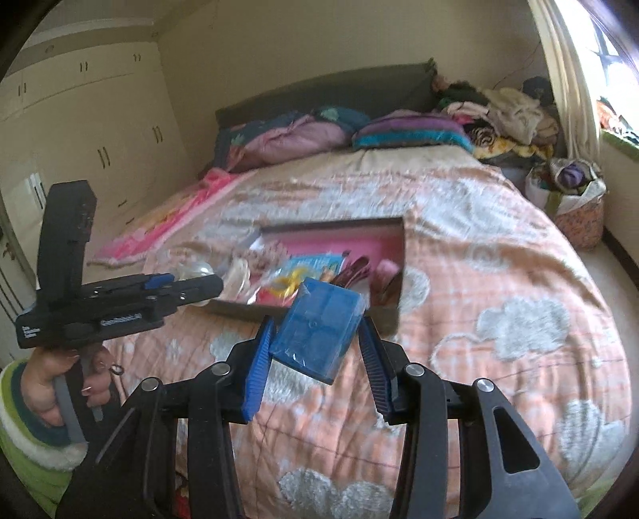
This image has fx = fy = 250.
Distance of pixel <160, 141> from the lens (meters)? Number only. 2.16
Find the real distance, not the image one, between pixel <244, 86> and pixel <116, 272>. Give it in meters. Number only. 2.27
Checking: how far is pixel <160, 141> from pixel <479, 134> (meters)? Number only. 3.08
